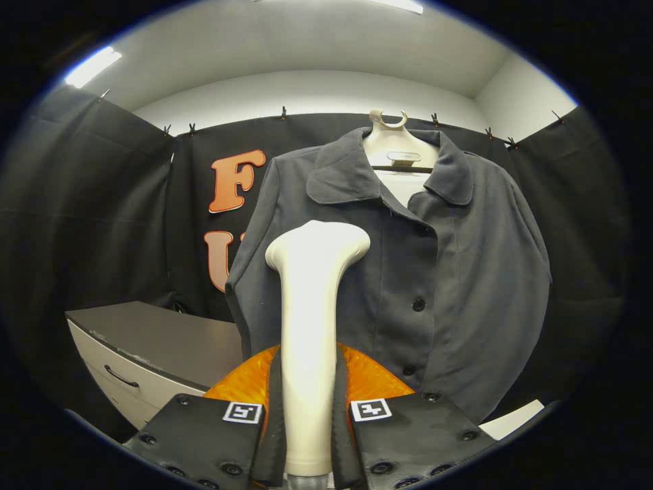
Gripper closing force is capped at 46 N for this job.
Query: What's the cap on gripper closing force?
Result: The closing force is capped at 46 N.
Query: Work out how far the white garment steamer at <310, 327> is from the camera's viewpoint. A rough figure will do.
Result: 115 millimetres
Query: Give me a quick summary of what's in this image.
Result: A gripper holds a white handheld device in front of a dark grey jacket on a hanger, with black curtains and a low cabinet behind.
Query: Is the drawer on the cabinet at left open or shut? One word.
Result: Shut
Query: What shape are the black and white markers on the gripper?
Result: They are square.
